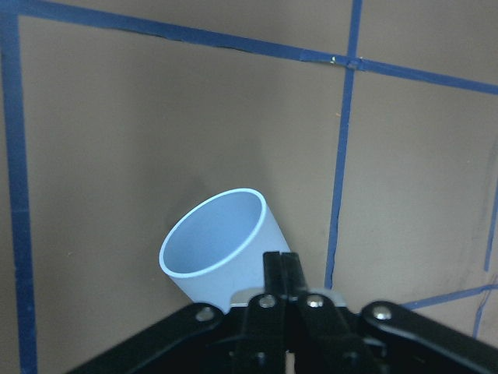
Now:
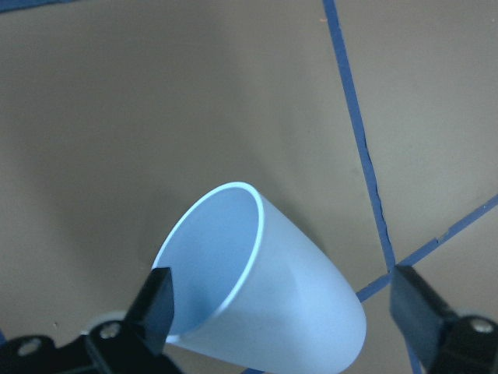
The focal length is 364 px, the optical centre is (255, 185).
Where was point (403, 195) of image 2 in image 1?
[353, 266]
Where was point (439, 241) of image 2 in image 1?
hidden
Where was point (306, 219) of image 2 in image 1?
hidden
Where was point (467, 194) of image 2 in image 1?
[405, 286]
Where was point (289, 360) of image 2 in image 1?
hidden
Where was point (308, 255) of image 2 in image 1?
hidden
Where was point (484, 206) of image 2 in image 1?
[416, 302]
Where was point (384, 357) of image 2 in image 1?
out of view
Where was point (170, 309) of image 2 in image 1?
on the gripper
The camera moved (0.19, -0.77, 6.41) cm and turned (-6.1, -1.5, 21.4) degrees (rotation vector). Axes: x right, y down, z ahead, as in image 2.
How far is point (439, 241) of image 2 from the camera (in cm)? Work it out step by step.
In image 1: hidden, so can't triangulate
Estimated depth ≈ 30.9 cm
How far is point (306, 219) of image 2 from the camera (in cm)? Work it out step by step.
In image 1: hidden, so can't triangulate
Estimated depth ≈ 24.3 cm
